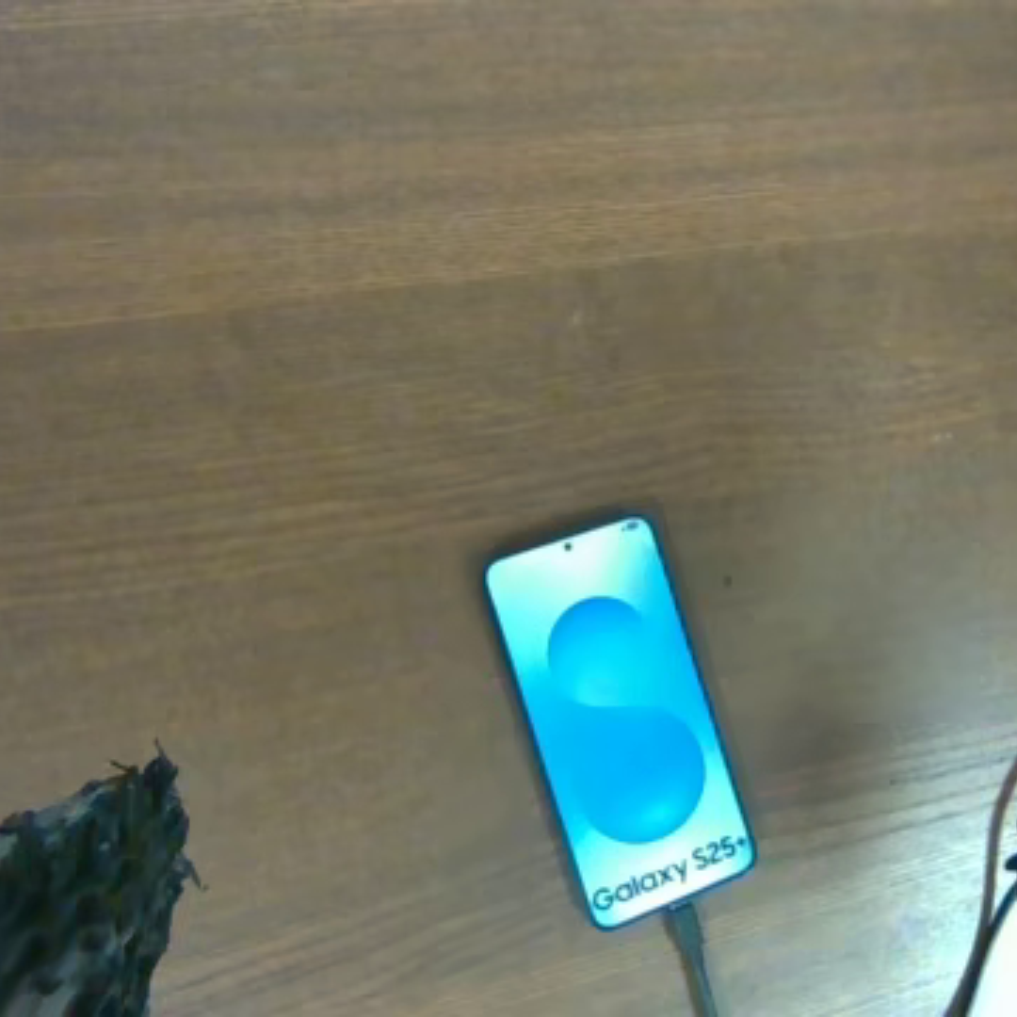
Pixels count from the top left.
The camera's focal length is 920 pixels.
How much is the width of the phone?
Something like 7 centimetres.

If you measured the phone with a tape, what would you get along its longest side?
around 16 centimetres

What depth would a depth sensor at the camera report for the phone?
It's about 37 centimetres away.

